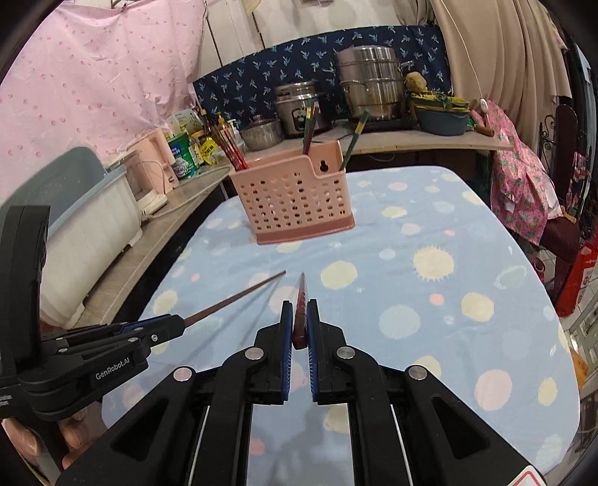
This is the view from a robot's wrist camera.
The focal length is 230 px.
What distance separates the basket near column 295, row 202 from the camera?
37.2 centimeters
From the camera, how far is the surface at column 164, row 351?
28.6 centimeters
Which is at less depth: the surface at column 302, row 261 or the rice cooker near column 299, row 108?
The surface at column 302, row 261
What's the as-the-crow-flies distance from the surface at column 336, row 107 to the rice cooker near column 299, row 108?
35.2 centimeters
